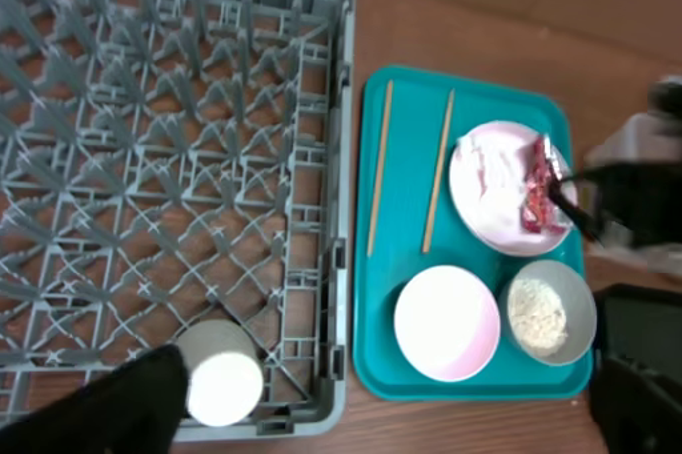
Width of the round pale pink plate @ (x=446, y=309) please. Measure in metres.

It measures about 0.119 metres.

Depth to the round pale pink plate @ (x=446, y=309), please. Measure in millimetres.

Its depth is about 489 millimetres.

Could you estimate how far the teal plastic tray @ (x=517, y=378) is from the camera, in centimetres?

Its depth is about 51.3 centimetres.

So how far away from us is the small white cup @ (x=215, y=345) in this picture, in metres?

Close to 0.341 metres.

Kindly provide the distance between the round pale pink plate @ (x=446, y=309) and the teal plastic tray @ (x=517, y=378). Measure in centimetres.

Somewhere around 12.7 centimetres.

